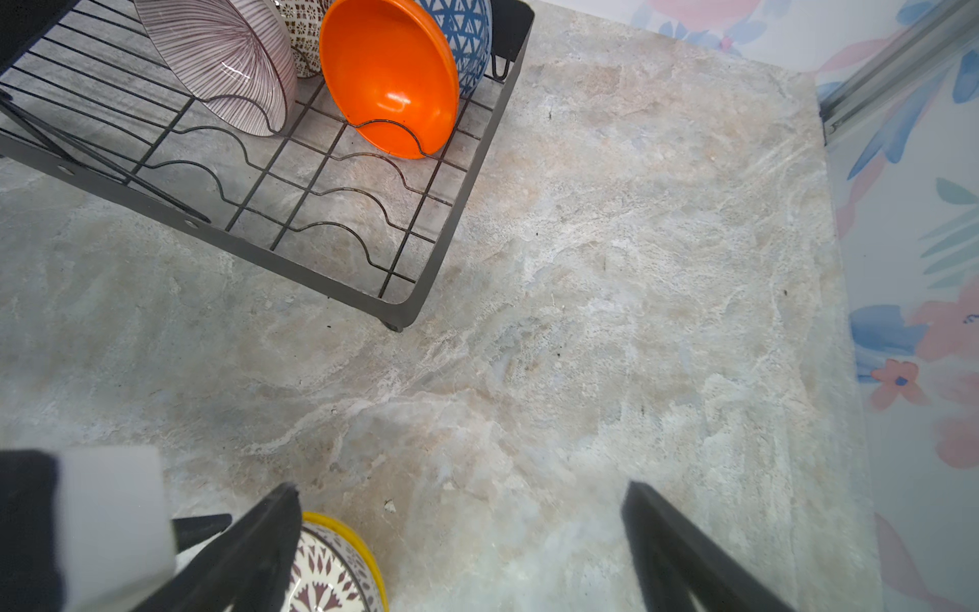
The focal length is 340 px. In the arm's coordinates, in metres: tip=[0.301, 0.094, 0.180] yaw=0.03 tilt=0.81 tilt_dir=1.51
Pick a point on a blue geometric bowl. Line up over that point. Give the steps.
Blue geometric bowl: at (474, 30)
Going straight down, the gripper lands at: (438, 461)
Offset right in the picture ≈ 0.021 m
Offset up in the picture ≈ 0.292 m
Picture right, in the arm's axes = (cos(yaw), sin(yaw)) = (cos(0.03), sin(0.03)) = (1.000, 0.030)
Picture up, in the arm's axes = (-sin(yaw), cos(yaw)) = (-0.030, 1.000)
Move = offset right × picture right + offset up × picture up = 0.021 × (1.000, 0.030) + 0.292 × (-0.030, 1.000) = (0.012, 0.293) m
Target = tip + move = (0.301, 0.094) + (0.012, 0.293) = (0.313, 0.387) m
Distance to move = √(0.012² + 0.293²) = 0.293 m
Already lined up (within 0.02 m)? 0.293 ≥ 0.02, so no
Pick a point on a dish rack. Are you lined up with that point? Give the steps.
Dish rack: at (344, 218)
Going straight down, the gripper lands at: (438, 461)
Offset right in the picture ≈ -0.084 m
Offset up in the picture ≈ 0.184 m
Picture right, in the arm's axes = (cos(yaw), sin(yaw)) = (cos(0.03), sin(0.03)) = (1.000, 0.030)
Picture up, in the arm's axes = (-sin(yaw), cos(yaw)) = (-0.030, 1.000)
Move = offset right × picture right + offset up × picture up = -0.084 × (1.000, 0.030) + 0.184 × (-0.030, 1.000) = (-0.090, 0.181) m
Target = tip + move = (0.301, 0.094) + (-0.090, 0.181) = (0.211, 0.275) m
Distance to move = √((-0.090)² + 0.181²) = 0.202 m
Lined up (within 0.02 m)? 0.202 ≥ 0.02, so no
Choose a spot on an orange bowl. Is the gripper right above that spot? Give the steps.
Orange bowl: at (385, 54)
Going straight down, the gripper lands at: (438, 461)
Offset right in the picture ≈ -0.047 m
Offset up in the picture ≈ 0.277 m
Picture right, in the arm's axes = (cos(yaw), sin(yaw)) = (cos(0.03), sin(0.03)) = (1.000, 0.030)
Picture up, in the arm's axes = (-sin(yaw), cos(yaw)) = (-0.030, 1.000)
Move = offset right × picture right + offset up × picture up = -0.047 × (1.000, 0.030) + 0.277 × (-0.030, 1.000) = (-0.055, 0.276) m
Target = tip + move = (0.301, 0.094) + (-0.055, 0.276) = (0.246, 0.370) m
Distance to move = √((-0.055)² + 0.276²) = 0.281 m
Lined up (within 0.02 m)? 0.281 ≥ 0.02, so no
